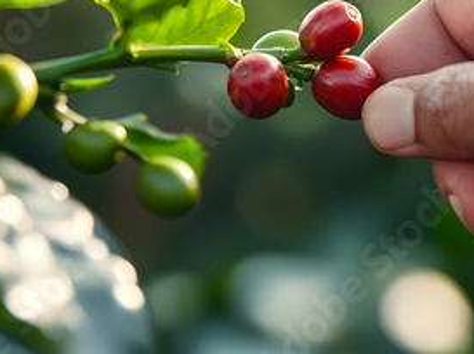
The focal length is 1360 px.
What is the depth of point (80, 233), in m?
0.333
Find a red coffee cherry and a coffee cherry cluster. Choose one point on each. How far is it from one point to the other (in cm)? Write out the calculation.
Red coffee cherry: at (330, 30), depth: about 34.6 cm
Coffee cherry cluster: at (320, 59), depth: about 35.4 cm
Offset across the image: about 0.8 cm
Depth offset = 35.4 - 34.6 = 0.8 cm
Total distance = sqrt(offset across the image^2 + depth offset^2) = sqrt(0.8^2 + 0.8^2) = 1.1 cm
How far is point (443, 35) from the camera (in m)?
0.452
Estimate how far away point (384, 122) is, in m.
0.365
